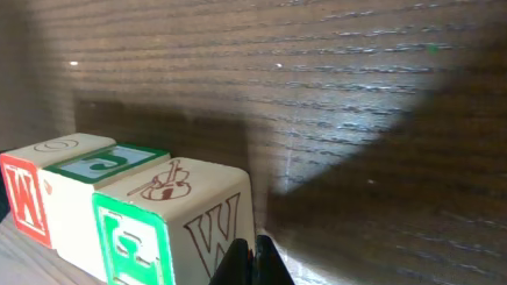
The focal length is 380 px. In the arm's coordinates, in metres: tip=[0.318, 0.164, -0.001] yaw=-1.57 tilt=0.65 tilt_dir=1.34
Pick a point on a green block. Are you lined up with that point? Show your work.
Green block: at (137, 249)
Going straight down, the gripper lands at: (243, 269)
Error right in the picture: about -0.015 m
Error up in the picture: about 0.010 m
Picture right, in the arm's axes = (cos(yaw), sin(yaw)) = (cos(-1.57), sin(-1.57)) = (0.001, -1.000)
Picture up, in the arm's axes = (-sin(yaw), cos(yaw)) = (1.000, 0.001)
Move = error right * picture right + error up * picture up = -0.015 * (0.001, -1.000) + 0.010 * (1.000, 0.001) = (0.010, 0.015) m
Goal = tip + move = (0.318, 0.164) + (0.010, 0.015) = (0.328, 0.179) m
Distance to move = sqrt(0.010^2 + 0.015^2) = 0.018 m
Lined up (within 0.02 m)? 0.018 < 0.02, so yes
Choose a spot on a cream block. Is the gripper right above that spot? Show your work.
Cream block: at (75, 228)
Going straight down, the gripper lands at: (243, 269)
Error right in the picture: about -0.042 m
Error up in the picture: about 0.006 m
Picture right, in the arm's axes = (cos(yaw), sin(yaw)) = (cos(-1.57), sin(-1.57)) = (0.001, -1.000)
Picture up, in the arm's axes = (-sin(yaw), cos(yaw)) = (1.000, 0.001)
Move = error right * picture right + error up * picture up = -0.042 * (0.001, -1.000) + 0.006 * (1.000, 0.001) = (0.006, 0.042) m
Goal = tip + move = (0.318, 0.164) + (0.006, 0.042) = (0.324, 0.206) m
Distance to move = sqrt(0.006^2 + 0.042^2) = 0.042 m
Lined up (within 0.02 m)? 0.042 >= 0.02, so no
